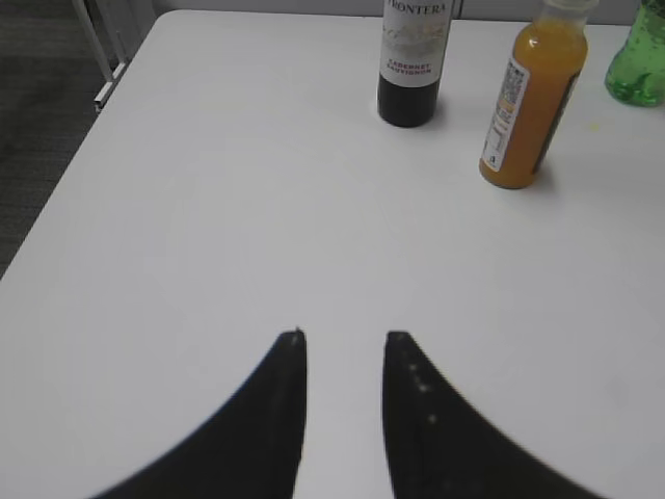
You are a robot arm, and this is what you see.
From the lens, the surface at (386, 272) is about 0.414 m away.
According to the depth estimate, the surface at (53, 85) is 1.842 m from the camera.
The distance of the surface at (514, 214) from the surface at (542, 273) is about 0.064 m.
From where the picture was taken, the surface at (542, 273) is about 0.408 m away.
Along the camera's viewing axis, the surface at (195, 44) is 0.656 m out.
